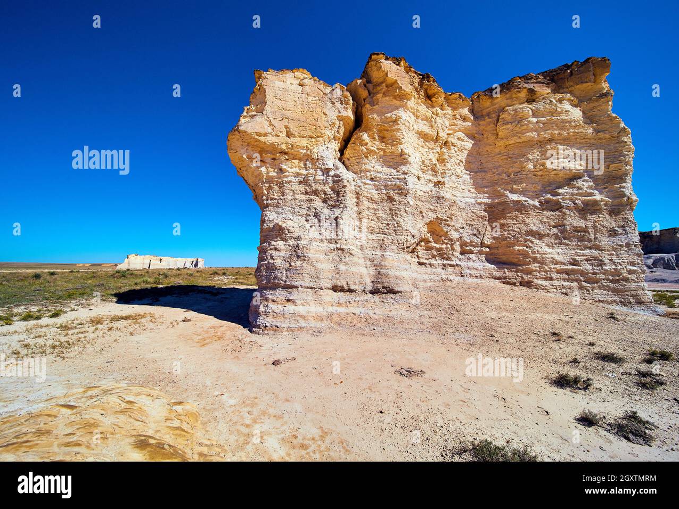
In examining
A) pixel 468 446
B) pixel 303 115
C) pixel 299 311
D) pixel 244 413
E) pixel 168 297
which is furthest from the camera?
pixel 168 297

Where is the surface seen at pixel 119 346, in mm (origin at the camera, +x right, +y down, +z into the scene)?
(-7117, 2987, 8275)

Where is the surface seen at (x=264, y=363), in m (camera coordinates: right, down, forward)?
(-2.09, 3.03, 7.16)

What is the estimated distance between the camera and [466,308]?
982 centimetres

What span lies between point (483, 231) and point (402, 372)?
8613mm

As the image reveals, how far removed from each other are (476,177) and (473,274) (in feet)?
16.2

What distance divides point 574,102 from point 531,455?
15491mm

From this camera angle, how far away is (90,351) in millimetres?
7829

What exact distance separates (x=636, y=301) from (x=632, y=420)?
9156 mm

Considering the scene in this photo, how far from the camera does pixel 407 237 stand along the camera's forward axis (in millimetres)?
11044

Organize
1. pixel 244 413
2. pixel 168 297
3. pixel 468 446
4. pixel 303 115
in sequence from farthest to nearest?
1. pixel 168 297
2. pixel 303 115
3. pixel 244 413
4. pixel 468 446

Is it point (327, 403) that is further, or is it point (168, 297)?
point (168, 297)

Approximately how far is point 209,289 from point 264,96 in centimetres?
1500

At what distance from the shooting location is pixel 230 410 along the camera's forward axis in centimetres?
506

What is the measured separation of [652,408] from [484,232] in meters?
8.04

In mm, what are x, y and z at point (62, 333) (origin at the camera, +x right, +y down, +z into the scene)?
(-10151, 2896, 9355)

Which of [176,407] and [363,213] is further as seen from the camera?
[363,213]

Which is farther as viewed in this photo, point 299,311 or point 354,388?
point 299,311

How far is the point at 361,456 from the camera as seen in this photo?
400cm

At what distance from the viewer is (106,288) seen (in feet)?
64.7

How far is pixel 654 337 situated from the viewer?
833 centimetres

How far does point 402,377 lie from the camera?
20.7ft

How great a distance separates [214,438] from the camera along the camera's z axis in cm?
417
